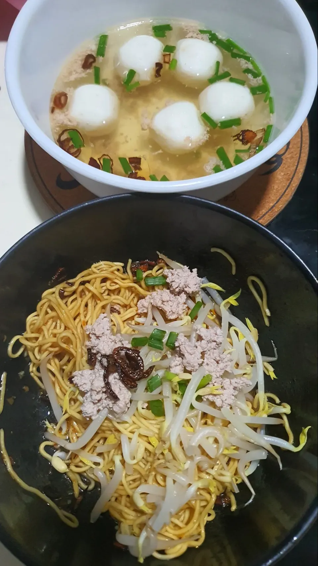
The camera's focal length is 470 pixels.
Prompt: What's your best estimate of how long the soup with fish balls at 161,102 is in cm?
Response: 13.6 centimetres

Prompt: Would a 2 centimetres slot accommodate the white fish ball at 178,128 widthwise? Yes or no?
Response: no

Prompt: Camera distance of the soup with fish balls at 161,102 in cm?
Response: 30.1 centimetres

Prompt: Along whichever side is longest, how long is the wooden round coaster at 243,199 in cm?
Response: 16.7 centimetres

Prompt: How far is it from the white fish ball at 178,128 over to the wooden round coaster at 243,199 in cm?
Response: 5.9 centimetres

